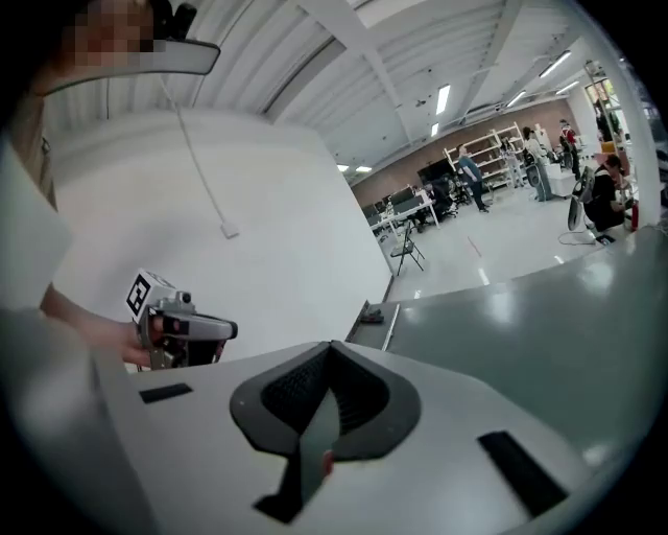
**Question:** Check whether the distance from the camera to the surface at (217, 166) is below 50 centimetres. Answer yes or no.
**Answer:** No

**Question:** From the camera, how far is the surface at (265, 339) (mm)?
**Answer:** 877 millimetres

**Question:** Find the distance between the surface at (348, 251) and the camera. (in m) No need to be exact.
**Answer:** 1.79 metres

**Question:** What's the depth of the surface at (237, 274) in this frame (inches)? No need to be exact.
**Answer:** 34 inches

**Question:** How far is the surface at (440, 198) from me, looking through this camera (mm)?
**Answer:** 3678 millimetres

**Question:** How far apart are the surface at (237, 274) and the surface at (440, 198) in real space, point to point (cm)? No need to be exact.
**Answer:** 488 centimetres

